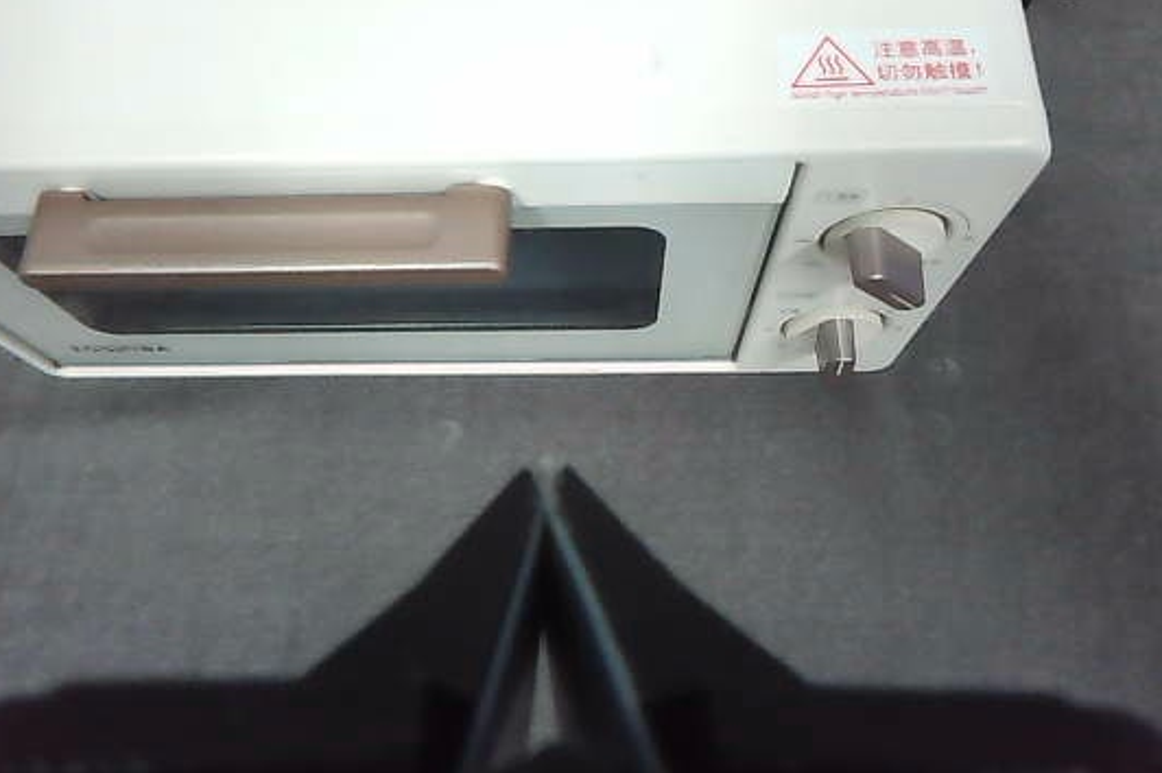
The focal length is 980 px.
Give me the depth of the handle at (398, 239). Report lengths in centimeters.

Depth: 26.6 centimeters.

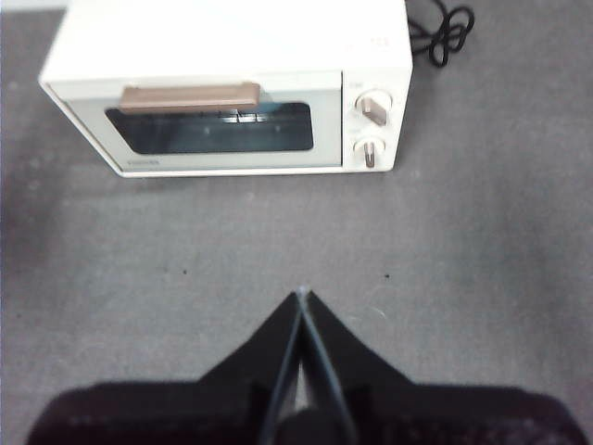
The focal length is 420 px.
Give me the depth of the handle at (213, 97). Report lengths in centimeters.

Depth: 38.9 centimeters.

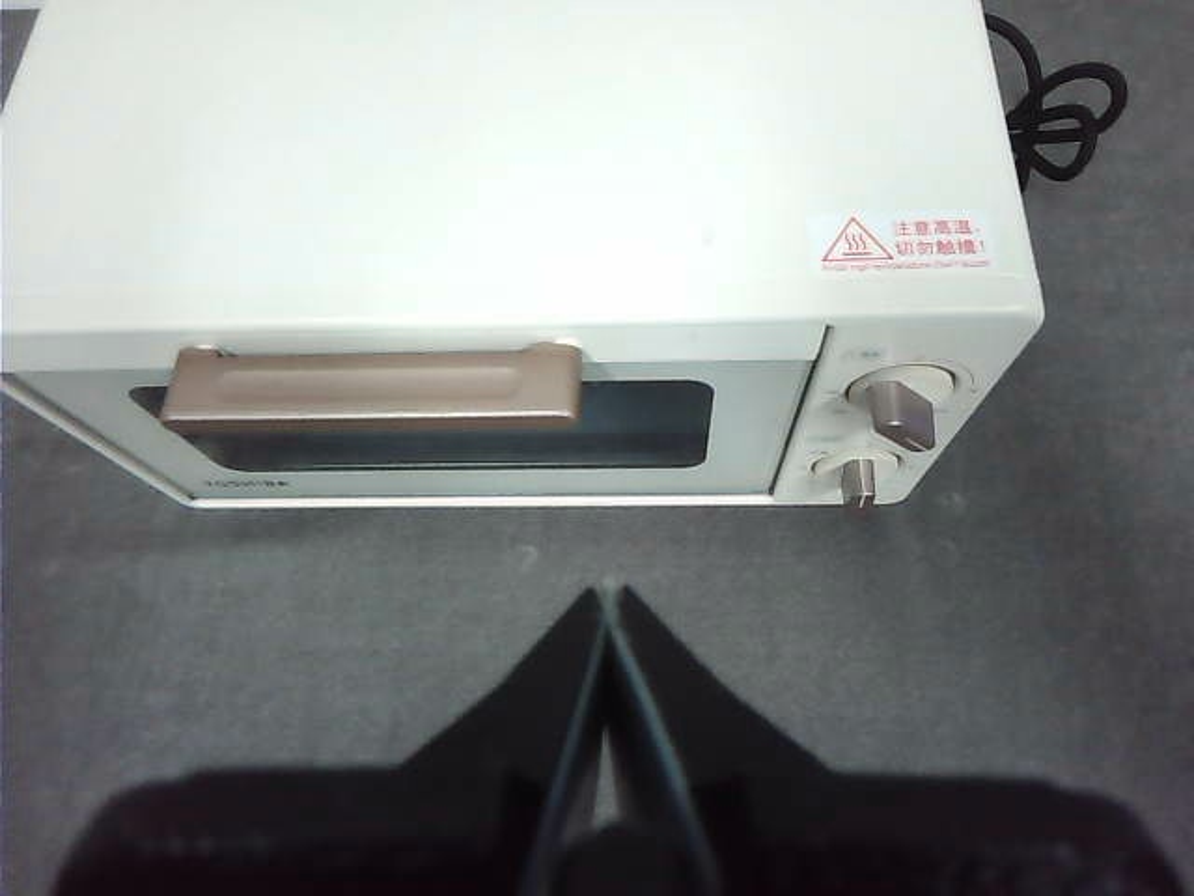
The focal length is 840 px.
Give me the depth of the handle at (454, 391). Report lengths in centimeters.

Depth: 26.6 centimeters.

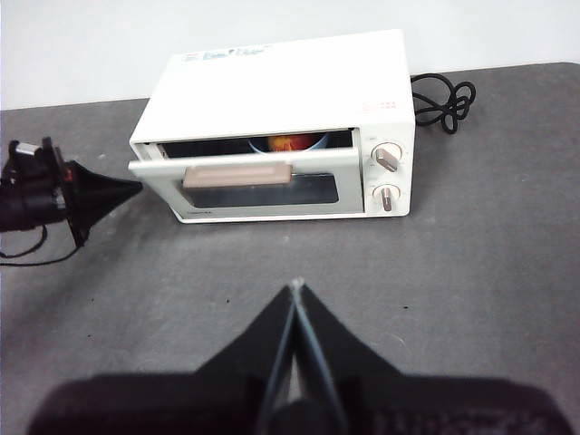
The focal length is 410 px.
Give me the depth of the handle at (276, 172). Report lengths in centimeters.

Depth: 52.3 centimeters.

